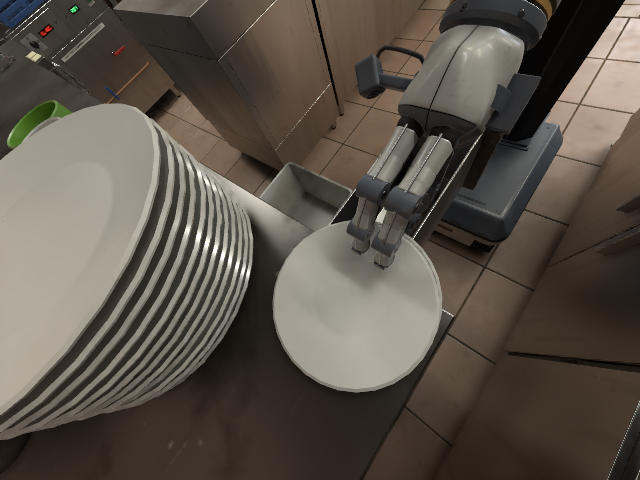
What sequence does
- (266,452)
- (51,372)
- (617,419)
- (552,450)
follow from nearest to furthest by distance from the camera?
(51,372) < (266,452) < (617,419) < (552,450)

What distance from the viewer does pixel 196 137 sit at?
2.00 meters

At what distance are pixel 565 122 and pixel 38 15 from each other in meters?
3.18

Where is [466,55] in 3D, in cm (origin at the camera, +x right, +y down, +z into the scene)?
(7.9, -10.0, 12.7)

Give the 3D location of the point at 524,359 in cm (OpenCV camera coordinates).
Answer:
(55.6, 32.5, 63.9)

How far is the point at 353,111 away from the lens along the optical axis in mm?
1598

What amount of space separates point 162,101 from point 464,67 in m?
3.15

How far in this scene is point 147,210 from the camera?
144 mm

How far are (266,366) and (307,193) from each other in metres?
1.28

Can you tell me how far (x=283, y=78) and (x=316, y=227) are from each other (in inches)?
28.76

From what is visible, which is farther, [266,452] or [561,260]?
[561,260]

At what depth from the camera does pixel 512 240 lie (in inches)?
40.58

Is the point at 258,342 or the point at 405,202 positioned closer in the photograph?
the point at 405,202

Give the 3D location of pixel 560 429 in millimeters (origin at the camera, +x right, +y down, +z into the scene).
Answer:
(420, 331, 410)

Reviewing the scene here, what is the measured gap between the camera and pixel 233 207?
253 millimetres

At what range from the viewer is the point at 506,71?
0.449 ft

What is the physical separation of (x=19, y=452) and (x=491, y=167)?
1.30m

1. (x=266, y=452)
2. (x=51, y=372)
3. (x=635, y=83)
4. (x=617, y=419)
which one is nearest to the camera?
(x=51, y=372)

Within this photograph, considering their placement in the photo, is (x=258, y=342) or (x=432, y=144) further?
(x=258, y=342)

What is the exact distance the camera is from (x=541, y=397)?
497 millimetres

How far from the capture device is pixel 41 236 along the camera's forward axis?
0.624ft

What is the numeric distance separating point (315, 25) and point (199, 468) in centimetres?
146.4

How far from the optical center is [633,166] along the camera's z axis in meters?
0.68
